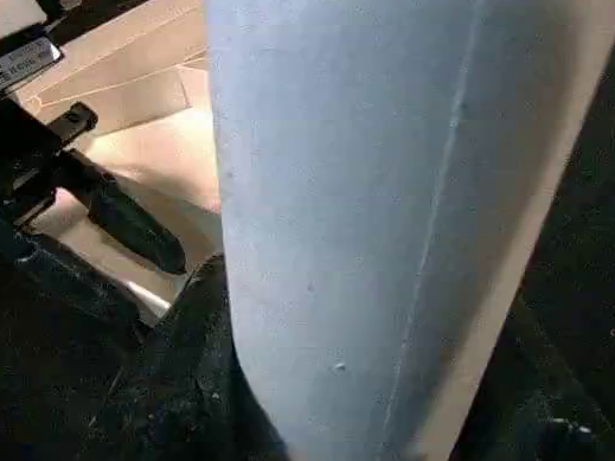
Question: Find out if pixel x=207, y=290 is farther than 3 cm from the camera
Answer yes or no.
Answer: yes

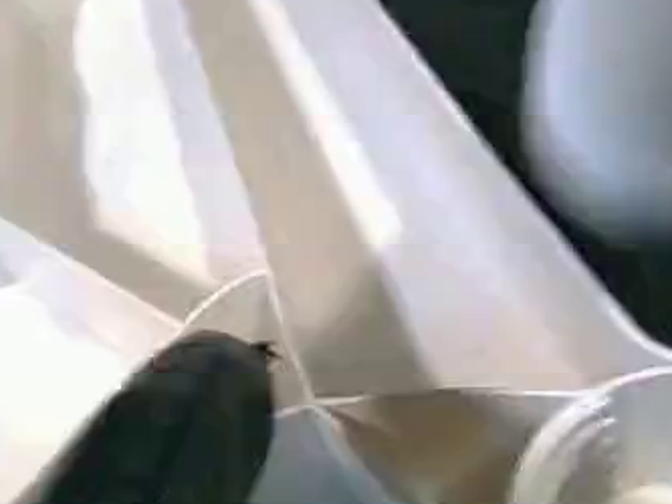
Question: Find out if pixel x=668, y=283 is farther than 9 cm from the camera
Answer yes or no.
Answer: yes

